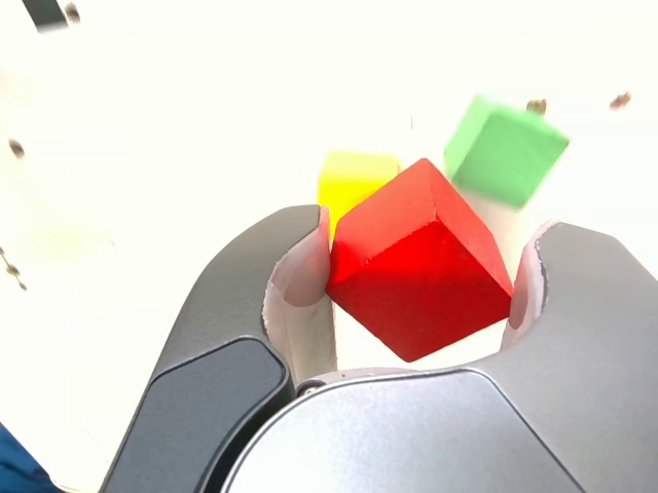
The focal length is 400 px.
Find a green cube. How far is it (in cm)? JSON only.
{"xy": [504, 149], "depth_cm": 18.6}
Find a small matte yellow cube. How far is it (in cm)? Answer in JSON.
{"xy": [351, 175], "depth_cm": 20.4}
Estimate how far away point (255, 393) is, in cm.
6.5
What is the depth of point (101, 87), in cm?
23.4
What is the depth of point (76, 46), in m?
0.223
